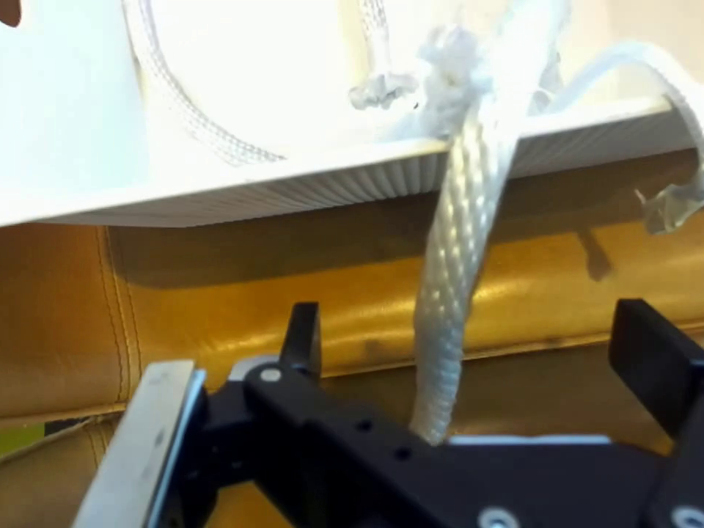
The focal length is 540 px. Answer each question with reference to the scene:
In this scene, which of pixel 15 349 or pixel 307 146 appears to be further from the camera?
pixel 307 146

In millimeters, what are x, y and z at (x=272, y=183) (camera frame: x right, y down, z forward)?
(-26, -26, 174)

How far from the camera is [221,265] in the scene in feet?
1.080

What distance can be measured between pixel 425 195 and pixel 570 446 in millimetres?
233

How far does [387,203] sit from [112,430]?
0.204 m

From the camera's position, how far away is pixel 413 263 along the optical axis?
31.4 centimetres

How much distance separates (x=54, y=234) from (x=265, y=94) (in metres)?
0.142

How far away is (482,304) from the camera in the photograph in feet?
1.006

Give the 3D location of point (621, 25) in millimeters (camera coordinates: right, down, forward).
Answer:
(155, -137, 304)

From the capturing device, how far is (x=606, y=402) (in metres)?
0.293

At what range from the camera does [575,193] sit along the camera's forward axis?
1.000 ft

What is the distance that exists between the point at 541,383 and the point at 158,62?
0.300m

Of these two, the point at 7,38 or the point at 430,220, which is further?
the point at 430,220

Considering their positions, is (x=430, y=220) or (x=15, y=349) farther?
(x=430, y=220)

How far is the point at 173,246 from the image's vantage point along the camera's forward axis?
1.083 ft

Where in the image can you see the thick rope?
(457,246)

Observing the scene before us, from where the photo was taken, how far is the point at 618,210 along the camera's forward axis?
301 millimetres

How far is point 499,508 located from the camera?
0.072m
